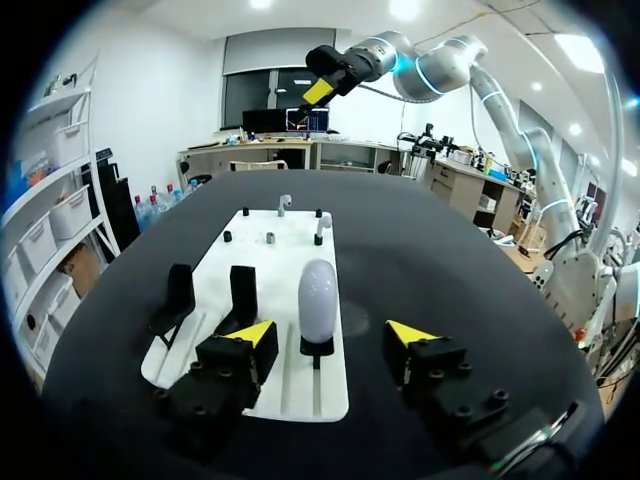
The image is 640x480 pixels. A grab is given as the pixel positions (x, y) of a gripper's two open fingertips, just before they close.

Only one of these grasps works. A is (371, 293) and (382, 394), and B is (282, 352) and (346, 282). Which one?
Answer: B

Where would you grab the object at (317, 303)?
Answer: [[281, 314], [350, 318]]

